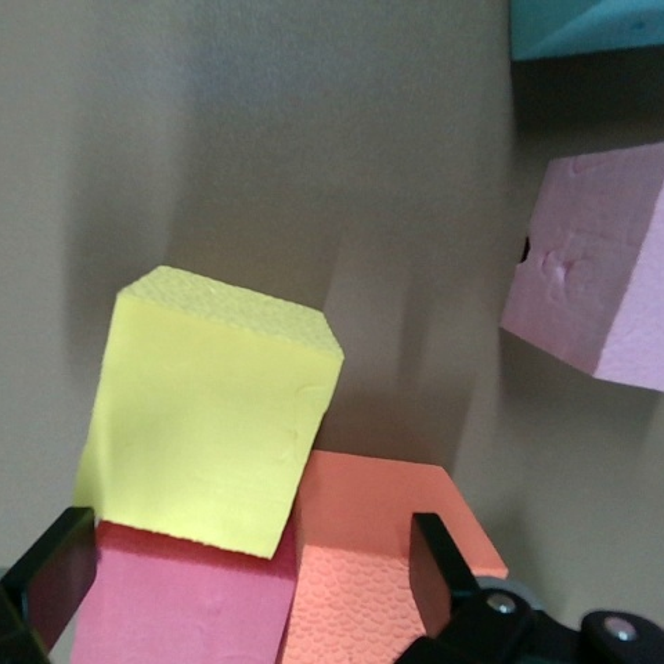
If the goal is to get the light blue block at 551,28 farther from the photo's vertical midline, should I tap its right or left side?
left
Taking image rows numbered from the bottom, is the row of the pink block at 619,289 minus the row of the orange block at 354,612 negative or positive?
positive
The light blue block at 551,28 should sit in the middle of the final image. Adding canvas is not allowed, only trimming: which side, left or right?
left
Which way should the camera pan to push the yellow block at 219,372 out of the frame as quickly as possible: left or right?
right
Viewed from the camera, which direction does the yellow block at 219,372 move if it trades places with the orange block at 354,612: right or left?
right
